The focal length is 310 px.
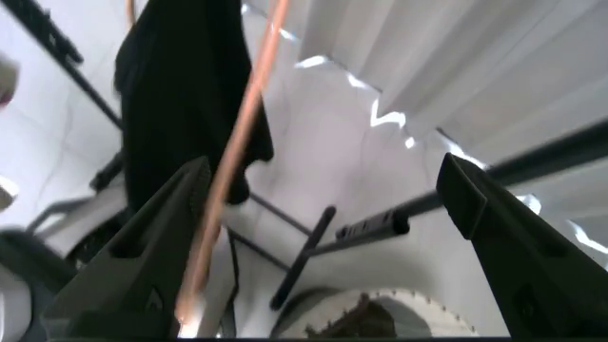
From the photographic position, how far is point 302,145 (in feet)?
3.982

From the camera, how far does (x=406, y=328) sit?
2.853 feet

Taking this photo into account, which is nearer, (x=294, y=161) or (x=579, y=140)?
(x=579, y=140)

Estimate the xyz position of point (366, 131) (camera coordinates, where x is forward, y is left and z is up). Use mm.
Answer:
(1279, -262, 165)

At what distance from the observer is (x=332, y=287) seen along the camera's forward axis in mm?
1067

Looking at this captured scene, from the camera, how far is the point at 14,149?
1.016 metres

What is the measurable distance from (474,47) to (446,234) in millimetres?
688

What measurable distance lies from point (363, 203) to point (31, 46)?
139.5 centimetres

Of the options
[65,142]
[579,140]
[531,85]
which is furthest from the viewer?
[65,142]

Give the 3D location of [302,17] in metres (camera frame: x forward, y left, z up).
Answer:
(1.181, 0.007, 0.595)

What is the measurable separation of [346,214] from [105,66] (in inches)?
42.88

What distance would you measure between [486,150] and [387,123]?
401 millimetres

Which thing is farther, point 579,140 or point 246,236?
point 246,236

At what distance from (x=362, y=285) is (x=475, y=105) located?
2.464ft

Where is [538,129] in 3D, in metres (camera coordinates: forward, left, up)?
(1.001, -0.771, 0.136)

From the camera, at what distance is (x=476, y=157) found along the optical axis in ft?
4.198

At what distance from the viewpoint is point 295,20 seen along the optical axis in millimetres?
1220

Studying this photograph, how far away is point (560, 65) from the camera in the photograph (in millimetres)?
807

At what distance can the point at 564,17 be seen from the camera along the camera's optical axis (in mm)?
717

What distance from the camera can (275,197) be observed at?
3.729 ft

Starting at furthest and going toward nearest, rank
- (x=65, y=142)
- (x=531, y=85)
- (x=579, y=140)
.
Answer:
(x=65, y=142) → (x=531, y=85) → (x=579, y=140)

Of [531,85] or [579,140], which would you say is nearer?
[579,140]

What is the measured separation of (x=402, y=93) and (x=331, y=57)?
325 millimetres
